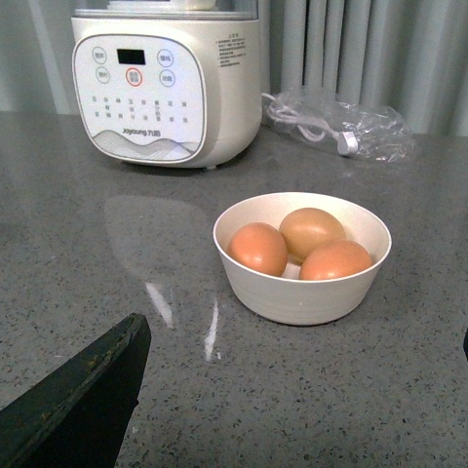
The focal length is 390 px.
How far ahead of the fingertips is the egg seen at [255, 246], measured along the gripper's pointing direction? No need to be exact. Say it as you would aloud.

Six inches.

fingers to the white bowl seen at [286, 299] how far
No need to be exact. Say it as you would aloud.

Five inches.

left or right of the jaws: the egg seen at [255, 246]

Left.

